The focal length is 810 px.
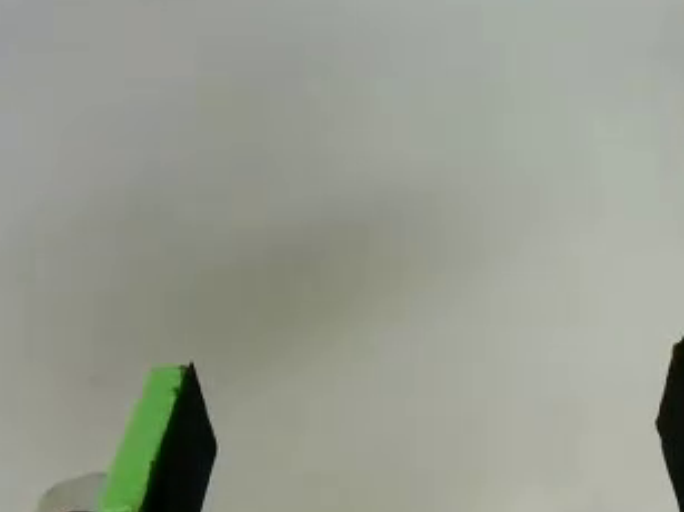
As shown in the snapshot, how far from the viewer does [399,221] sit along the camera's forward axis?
0.284 metres

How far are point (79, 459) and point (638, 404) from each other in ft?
0.754

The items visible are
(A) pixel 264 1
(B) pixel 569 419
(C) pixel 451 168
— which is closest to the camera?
(A) pixel 264 1

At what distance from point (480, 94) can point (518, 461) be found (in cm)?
15.5

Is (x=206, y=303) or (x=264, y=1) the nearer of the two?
(x=264, y=1)

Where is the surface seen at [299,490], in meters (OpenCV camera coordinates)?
(-0.018, 0.096, 0.321)

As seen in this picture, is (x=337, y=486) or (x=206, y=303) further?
(x=337, y=486)

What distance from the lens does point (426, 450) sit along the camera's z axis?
1.048 feet

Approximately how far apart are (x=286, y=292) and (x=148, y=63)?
0.094m

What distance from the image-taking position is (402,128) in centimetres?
27.3

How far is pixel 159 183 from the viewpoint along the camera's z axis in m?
0.272

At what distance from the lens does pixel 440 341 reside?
30.2 cm

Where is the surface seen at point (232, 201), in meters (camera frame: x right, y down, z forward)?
(-0.038, -0.018, 0.276)

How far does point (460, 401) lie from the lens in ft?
1.026

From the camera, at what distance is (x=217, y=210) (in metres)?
0.277

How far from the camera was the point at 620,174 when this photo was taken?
0.286 m

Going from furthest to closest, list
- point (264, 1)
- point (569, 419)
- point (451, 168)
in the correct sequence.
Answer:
point (569, 419), point (451, 168), point (264, 1)

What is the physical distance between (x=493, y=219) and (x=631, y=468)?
5.47 inches

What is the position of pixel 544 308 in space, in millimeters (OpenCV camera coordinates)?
(77, 21, 301)

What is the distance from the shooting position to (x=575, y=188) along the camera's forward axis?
285 mm

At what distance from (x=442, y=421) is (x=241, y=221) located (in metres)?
0.113

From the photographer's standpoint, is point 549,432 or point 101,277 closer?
point 101,277

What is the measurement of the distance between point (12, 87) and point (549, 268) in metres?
0.203
